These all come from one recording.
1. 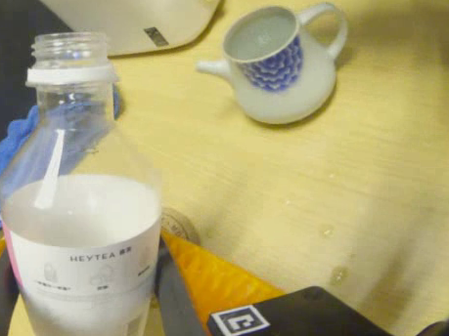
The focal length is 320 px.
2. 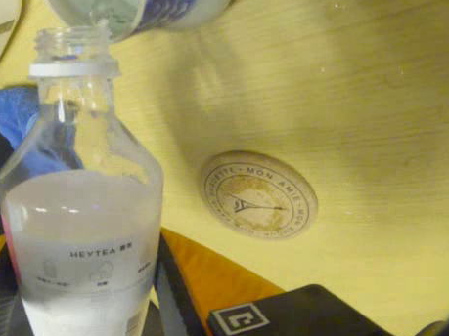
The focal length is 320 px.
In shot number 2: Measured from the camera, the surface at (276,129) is 207 millimetres away.
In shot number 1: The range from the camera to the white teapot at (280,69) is 200 millimetres.
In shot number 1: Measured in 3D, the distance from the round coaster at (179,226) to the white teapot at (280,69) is 141 millimetres.
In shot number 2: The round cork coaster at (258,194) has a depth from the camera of 255 millimetres.
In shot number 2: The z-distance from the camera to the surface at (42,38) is 75 millimetres.
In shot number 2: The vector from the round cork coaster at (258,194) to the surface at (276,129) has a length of 71 millimetres.
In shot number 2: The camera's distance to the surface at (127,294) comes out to 106 millimetres.
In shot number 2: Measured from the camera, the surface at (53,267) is 86 millimetres away.
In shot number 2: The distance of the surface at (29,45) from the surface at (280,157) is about 279 millimetres.
